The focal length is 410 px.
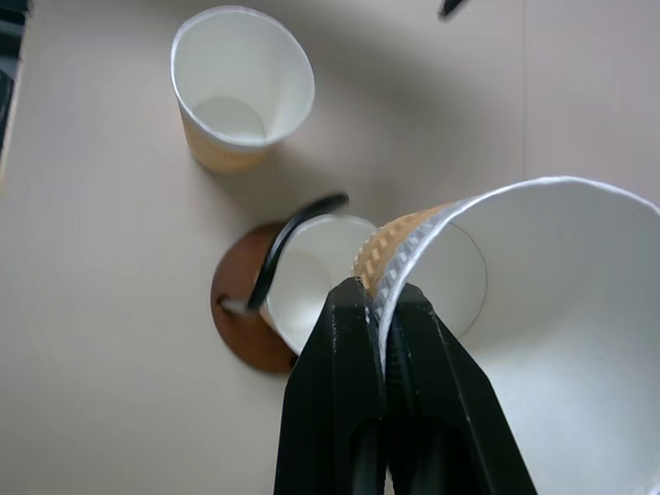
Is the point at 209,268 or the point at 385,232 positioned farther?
the point at 209,268

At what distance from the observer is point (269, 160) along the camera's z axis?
0.302 metres

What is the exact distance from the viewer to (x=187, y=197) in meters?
0.279

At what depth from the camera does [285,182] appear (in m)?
0.304

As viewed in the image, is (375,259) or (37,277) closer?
(375,259)

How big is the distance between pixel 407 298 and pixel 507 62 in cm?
41.7

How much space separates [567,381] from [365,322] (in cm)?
8.2

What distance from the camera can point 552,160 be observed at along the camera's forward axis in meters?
0.413

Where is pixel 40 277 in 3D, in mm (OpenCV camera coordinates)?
(-169, 17, 241)

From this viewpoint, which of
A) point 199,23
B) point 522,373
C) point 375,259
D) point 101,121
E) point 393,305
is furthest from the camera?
point 101,121

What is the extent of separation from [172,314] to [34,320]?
3.03 inches

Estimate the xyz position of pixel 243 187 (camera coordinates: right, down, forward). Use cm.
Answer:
(-5.7, -4.4, 29.4)

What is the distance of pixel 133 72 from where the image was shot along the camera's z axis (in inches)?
10.73

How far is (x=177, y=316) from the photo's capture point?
0.880 feet

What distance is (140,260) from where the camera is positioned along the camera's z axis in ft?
0.865

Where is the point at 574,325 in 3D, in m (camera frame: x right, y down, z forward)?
(0.074, 0.022, 0.118)

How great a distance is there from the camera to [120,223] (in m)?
0.261

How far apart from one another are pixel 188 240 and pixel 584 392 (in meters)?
0.236

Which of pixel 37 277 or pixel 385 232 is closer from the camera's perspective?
pixel 385 232

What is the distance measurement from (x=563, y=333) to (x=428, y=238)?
0.249 ft

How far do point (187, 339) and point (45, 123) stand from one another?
0.162 m

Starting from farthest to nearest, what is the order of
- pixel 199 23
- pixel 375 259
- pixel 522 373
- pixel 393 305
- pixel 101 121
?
pixel 101 121
pixel 199 23
pixel 522 373
pixel 375 259
pixel 393 305

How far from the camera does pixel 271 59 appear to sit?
0.246m
